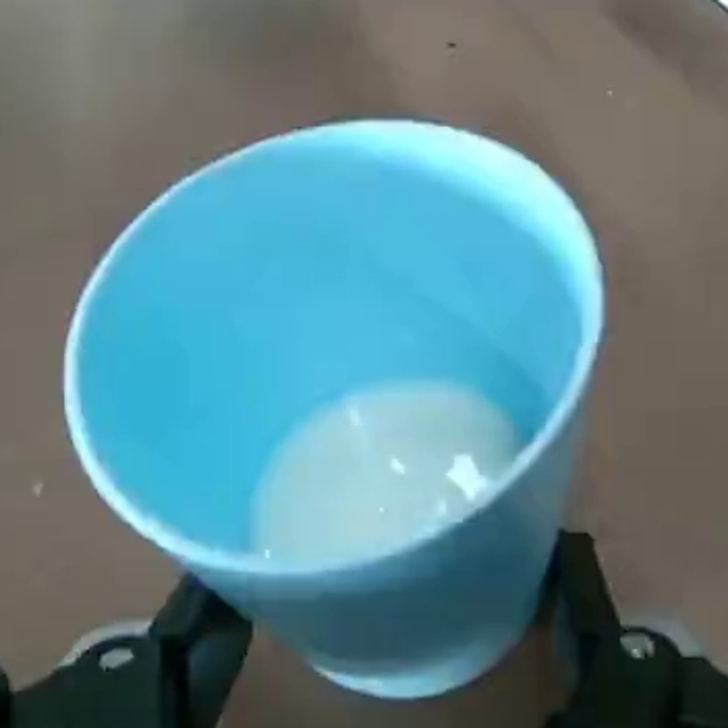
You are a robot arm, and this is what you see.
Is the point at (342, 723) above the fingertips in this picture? No
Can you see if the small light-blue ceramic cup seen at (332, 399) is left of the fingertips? Yes
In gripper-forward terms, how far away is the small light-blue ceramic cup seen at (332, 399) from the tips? Approximately 1.4 cm
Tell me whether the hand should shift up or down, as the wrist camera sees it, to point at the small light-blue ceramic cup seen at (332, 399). Up
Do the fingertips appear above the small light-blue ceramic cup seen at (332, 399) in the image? No
